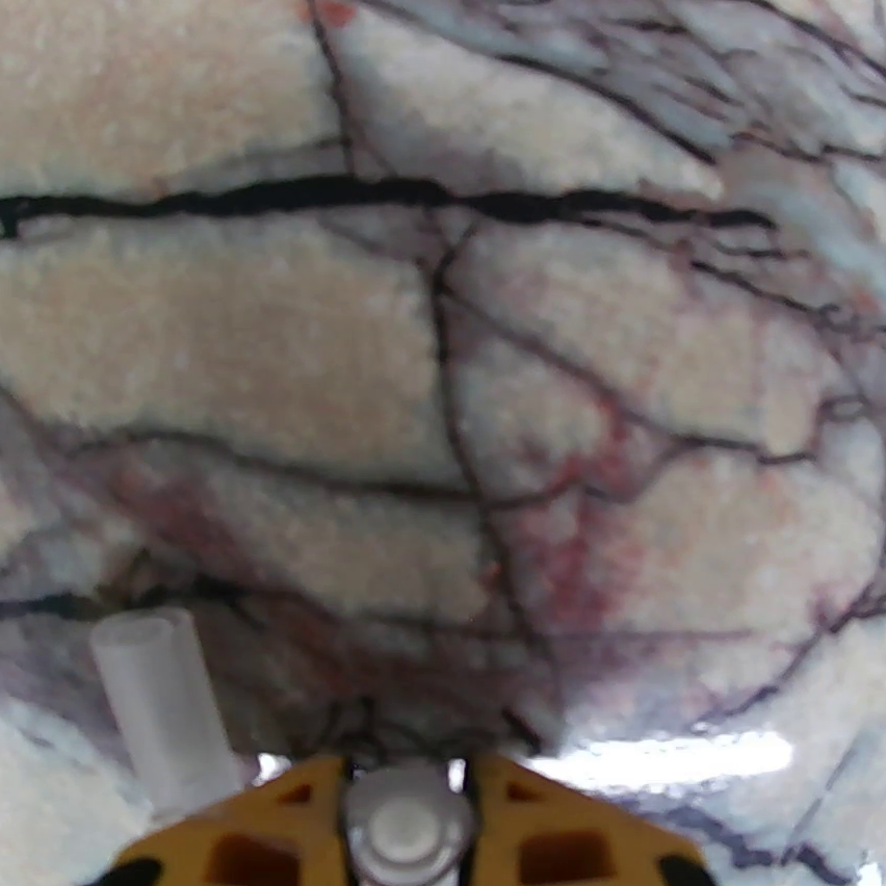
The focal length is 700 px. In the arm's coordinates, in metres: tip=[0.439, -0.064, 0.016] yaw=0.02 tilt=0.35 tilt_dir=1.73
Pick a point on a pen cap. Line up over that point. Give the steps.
Pen cap: at (147, 654)
Where the gripper would land: (372, 739)
Offset right in the image ≈ -0.030 m
Offset up in the image ≈ 0.018 m
Image right, in the arm's axes = (cos(yaw), sin(yaw)) = (cos(0.02), sin(0.02)) = (1.000, 0.020)
Image up, in the arm's axes = (-sin(yaw), cos(yaw)) = (-0.020, 1.000)
Move = offset right × image right + offset up × image up = -0.030 × (1.000, 0.020) + 0.018 × (-0.020, 1.000) = (-0.030, 0.017) m
Goal = tip + move = (0.439, -0.064) + (-0.030, 0.017) = (0.409, -0.047) m
Distance to move = √((-0.030)² + 0.017²) = 0.034 m
Lined up before the move (within 0.02 m)? 0.034 ≥ 0.02, so no
